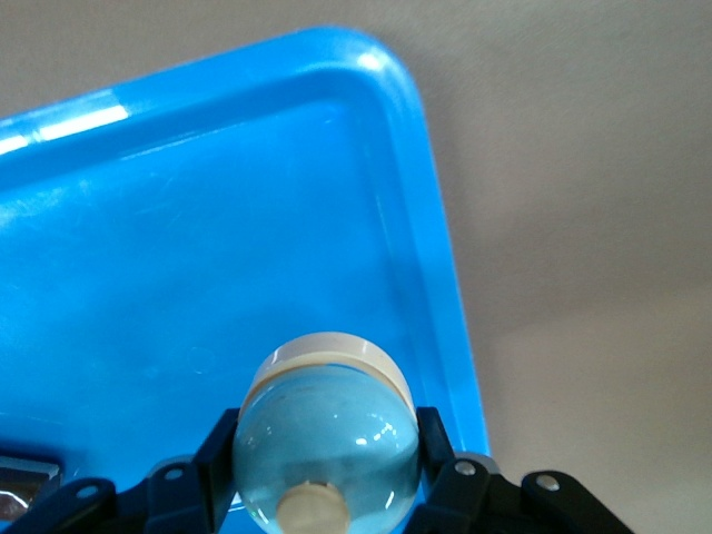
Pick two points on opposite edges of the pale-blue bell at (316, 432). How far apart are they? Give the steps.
Actual size ≈ 5.5 cm
Endpoints: (235, 432), (418, 432)
Apparent size = 418 − 235 = 183 px
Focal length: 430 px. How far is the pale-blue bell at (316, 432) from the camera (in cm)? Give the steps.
Distance from the camera = focal length × actual size ÷ apparent size = 430 × 5.5 ÷ 183 = 12.9 cm
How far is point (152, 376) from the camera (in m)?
0.234
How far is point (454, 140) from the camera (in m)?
0.197
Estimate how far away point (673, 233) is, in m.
0.217
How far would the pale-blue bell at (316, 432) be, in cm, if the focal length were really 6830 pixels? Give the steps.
Distance from the camera = focal length × actual size ÷ apparent size = 6830 × 5.5 ÷ 183 = 205.3 cm
